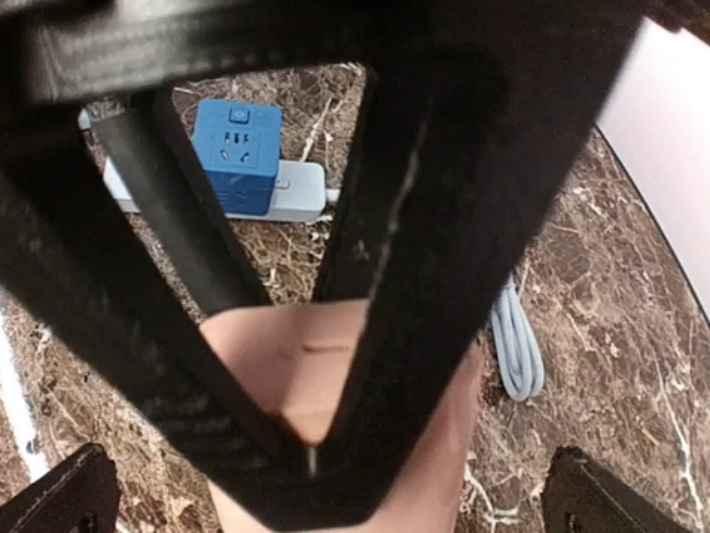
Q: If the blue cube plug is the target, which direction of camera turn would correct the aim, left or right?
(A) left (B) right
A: A
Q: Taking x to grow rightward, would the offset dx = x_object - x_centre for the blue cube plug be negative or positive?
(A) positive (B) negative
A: B
